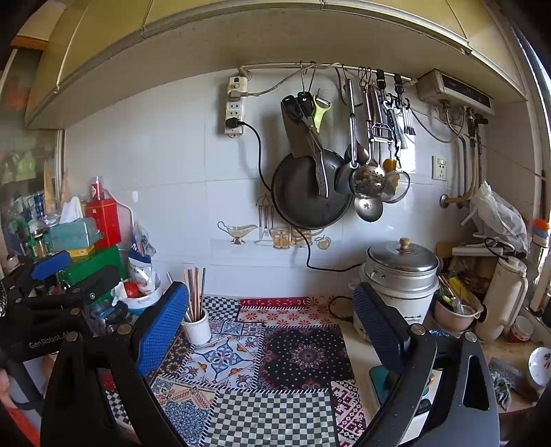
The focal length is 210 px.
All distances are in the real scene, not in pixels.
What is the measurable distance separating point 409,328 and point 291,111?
0.559 meters

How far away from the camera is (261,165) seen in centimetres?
63.5

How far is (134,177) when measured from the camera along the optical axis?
0.680 metres

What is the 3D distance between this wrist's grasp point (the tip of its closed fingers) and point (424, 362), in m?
0.098

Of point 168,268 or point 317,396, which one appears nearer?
point 317,396

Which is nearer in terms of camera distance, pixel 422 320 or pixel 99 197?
pixel 422 320

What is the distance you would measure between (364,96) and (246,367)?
0.814 meters

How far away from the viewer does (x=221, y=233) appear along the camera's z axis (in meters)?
0.703

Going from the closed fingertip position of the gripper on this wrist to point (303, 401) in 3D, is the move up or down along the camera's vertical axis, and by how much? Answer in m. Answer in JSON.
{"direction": "down", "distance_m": 0.365}

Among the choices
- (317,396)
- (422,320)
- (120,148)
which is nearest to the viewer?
(317,396)

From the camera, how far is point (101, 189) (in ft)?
2.173

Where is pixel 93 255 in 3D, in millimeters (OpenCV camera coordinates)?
(-647, 107, 582)

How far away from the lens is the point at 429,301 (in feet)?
1.436

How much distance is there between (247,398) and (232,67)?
3.066 feet

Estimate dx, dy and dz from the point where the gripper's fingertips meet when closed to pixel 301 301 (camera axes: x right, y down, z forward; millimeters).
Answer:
(114, 233, 599)

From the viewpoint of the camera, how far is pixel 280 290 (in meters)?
0.738

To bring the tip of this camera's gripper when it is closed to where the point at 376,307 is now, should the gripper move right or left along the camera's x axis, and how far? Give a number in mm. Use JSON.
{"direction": "right", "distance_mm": 52}

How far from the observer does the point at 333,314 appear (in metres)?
0.675

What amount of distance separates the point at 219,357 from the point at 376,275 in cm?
48.3

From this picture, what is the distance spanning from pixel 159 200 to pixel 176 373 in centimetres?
57.4

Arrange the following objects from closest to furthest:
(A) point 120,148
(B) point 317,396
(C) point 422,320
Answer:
1. (B) point 317,396
2. (C) point 422,320
3. (A) point 120,148

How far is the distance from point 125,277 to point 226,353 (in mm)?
555

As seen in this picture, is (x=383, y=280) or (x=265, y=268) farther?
(x=265, y=268)

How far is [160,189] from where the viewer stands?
0.684m

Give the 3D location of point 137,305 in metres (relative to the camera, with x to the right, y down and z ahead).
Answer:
(-0.463, 0.275, 0.605)

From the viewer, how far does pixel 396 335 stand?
6.8cm

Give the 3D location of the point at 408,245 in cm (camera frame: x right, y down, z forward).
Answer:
(41.5, 5.5, 53.3)
